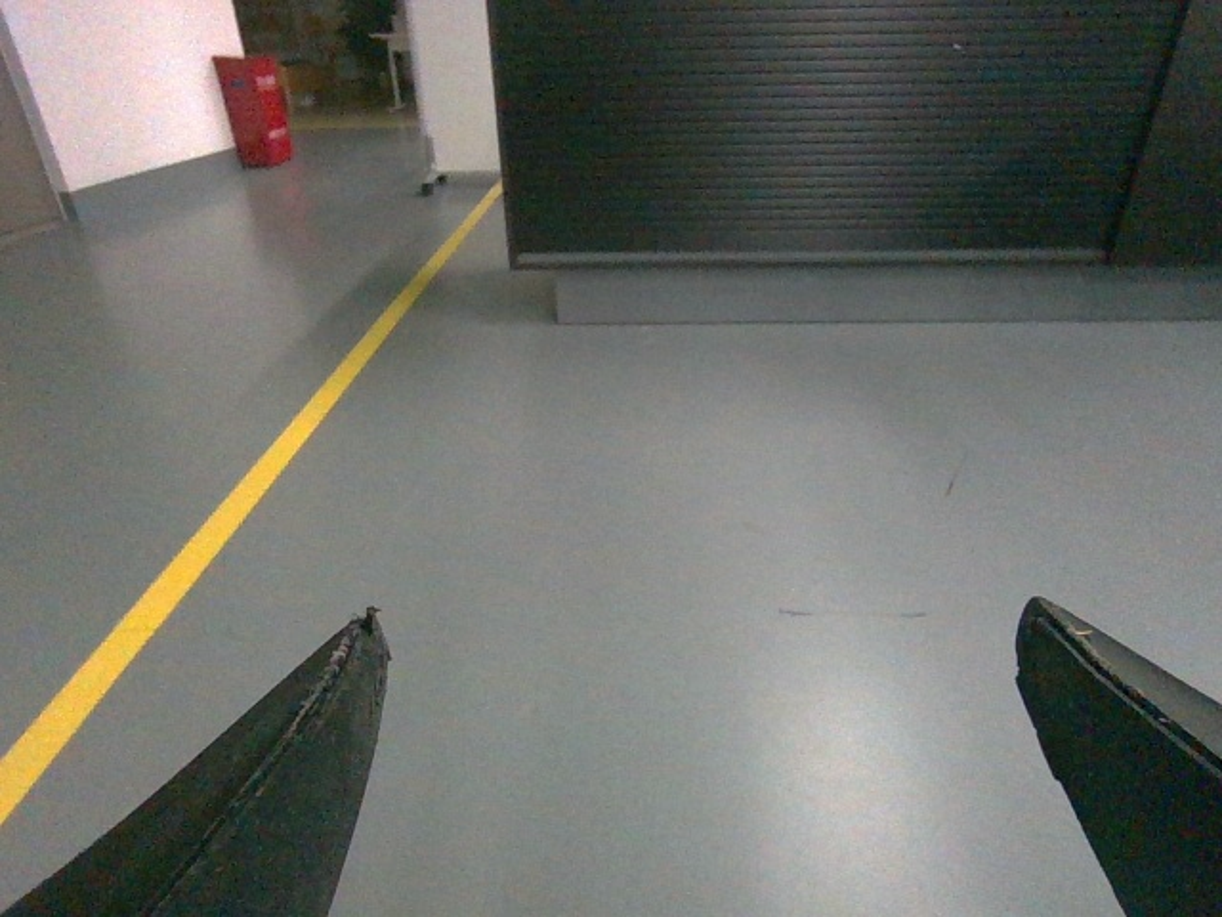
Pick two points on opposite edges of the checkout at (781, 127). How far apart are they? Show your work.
Physical size ≈ 125.6 cm
Endpoints: (499, 127), (1140, 127)
Size in pixels = 1140 − 499 = 641 px
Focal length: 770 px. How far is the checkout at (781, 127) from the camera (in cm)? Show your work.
Distance = focal length × physical size / size in pixels = 770 × 125.6 / 641 = 150.9 cm
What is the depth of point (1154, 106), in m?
1.45
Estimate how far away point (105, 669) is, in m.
0.89
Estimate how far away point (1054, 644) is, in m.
0.09
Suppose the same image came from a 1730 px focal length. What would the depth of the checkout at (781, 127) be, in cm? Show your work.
Distance = focal length × physical size / size in pixels = 1730 × 125.6 / 641 = 339.0 cm
